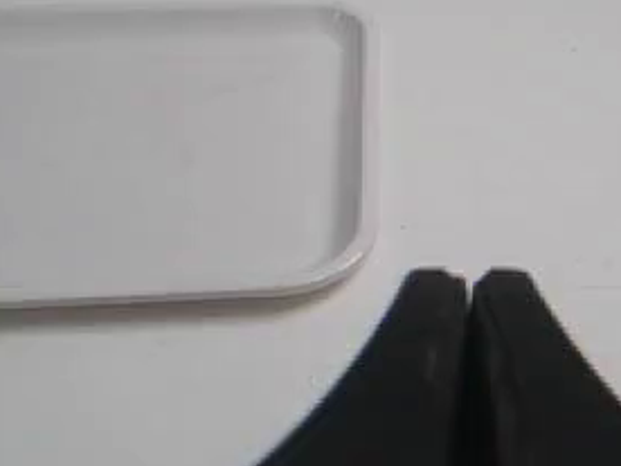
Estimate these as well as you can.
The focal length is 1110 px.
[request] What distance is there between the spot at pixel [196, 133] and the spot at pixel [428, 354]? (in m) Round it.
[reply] 0.38 meters
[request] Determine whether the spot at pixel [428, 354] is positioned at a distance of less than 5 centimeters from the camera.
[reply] Nope.
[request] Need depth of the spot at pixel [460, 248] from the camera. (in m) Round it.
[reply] Around 0.40 meters.
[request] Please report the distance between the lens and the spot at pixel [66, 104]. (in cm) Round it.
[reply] It's roughly 48 centimeters from the lens.
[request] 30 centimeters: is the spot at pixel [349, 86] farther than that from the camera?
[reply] Yep.
